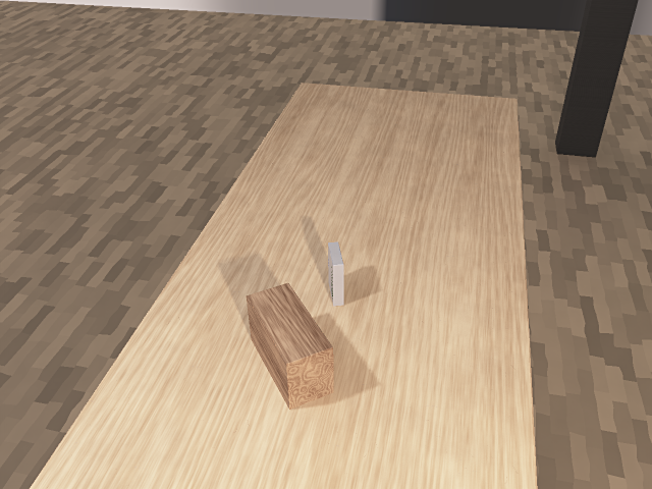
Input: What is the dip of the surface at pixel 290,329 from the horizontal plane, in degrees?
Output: 0 degrees
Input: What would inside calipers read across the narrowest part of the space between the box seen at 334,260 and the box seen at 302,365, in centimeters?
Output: 7.1 cm
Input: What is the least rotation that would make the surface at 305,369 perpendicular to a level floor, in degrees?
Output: 0 degrees
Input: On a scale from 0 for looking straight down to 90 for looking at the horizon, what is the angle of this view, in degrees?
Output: 54 degrees
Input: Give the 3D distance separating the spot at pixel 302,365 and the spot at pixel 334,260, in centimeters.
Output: 19.1 cm
